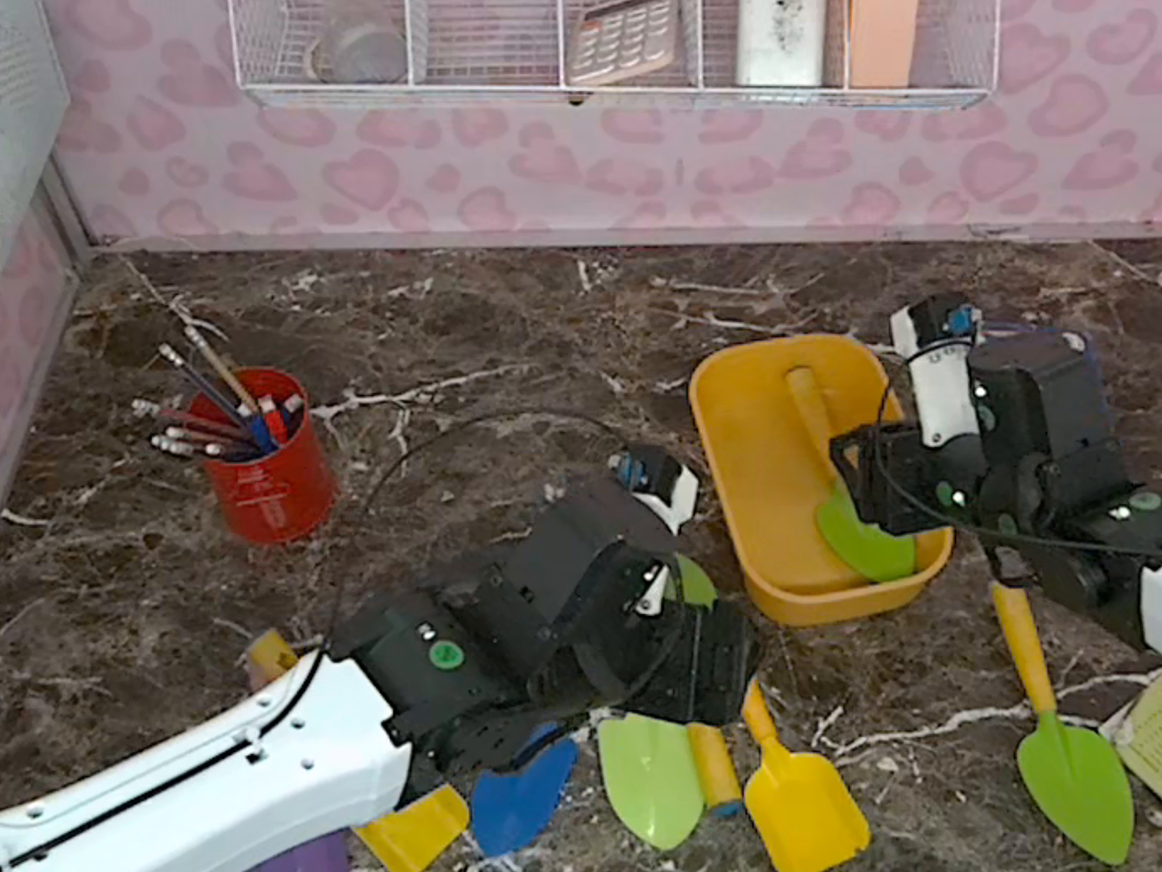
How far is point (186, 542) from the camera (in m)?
1.028
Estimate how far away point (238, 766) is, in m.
0.494
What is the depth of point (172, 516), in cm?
104.3
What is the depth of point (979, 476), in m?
0.741
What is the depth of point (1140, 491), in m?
0.660
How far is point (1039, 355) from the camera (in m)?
0.682
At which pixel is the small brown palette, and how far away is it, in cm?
(626, 36), 96.1 cm
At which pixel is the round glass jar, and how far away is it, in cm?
(360, 53), 94.4 cm
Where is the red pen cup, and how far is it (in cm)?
(279, 496), 96.5 cm
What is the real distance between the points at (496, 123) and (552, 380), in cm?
24.6
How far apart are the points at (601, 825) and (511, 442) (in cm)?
33.9
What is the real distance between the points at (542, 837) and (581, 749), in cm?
6.6
